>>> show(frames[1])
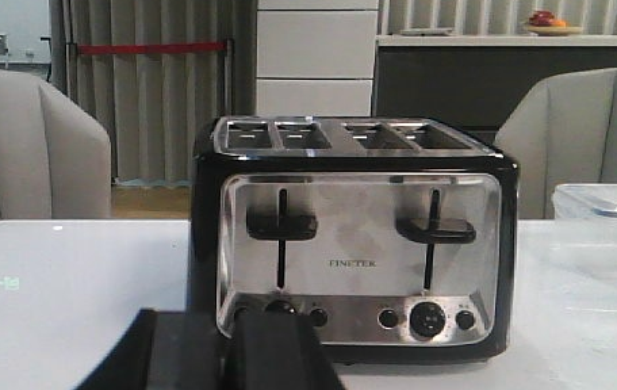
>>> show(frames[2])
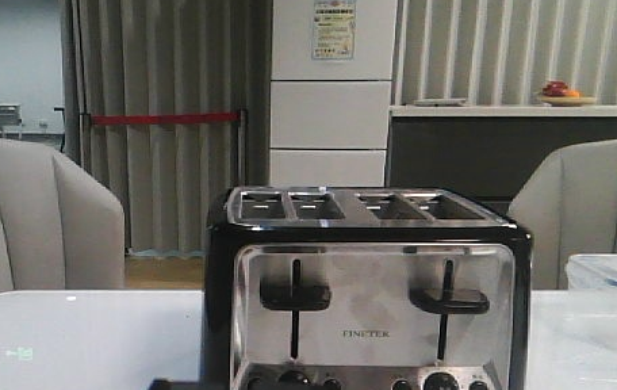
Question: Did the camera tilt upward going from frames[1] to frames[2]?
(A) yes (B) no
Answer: A

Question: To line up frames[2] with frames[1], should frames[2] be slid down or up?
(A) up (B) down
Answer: A

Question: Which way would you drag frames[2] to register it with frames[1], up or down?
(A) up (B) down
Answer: A

